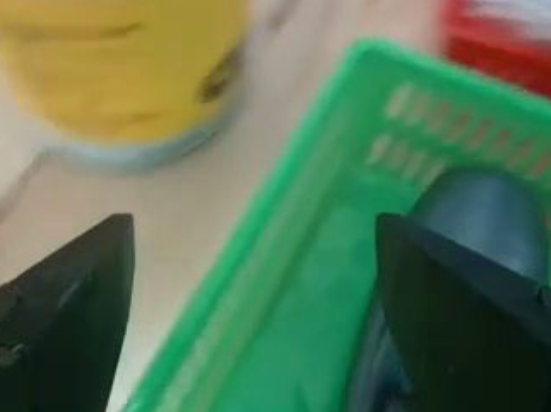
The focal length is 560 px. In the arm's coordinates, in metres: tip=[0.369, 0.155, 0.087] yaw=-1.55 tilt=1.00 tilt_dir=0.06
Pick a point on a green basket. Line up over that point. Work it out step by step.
Green basket: pixel (248, 373)
Where the gripper would land: (261, 365)
Gap right in the picture ≈ -0.005 m
Gap up in the picture ≈ -0.003 m
Picture right, in the arm's axes = (cos(yaw), sin(yaw)) = (cos(-1.55), sin(-1.55)) = (0.021, -1.000)
Picture up, in the arm's axes = (-sin(yaw), cos(yaw)) = (1.000, 0.021)
Move = gap right · picture right + gap up · picture up = -0.005 · (0.021, -1.000) + (-0.003) · (1.000, 0.021) = (-0.003, 0.005) m
Target = tip + move = (0.369, 0.155) + (-0.003, 0.005) = (0.366, 0.160) m
Distance to move = √((-0.003)² + 0.005²) = 0.006 m
Lined up already (within 0.02 m)? 0.006 < 0.02, so yes
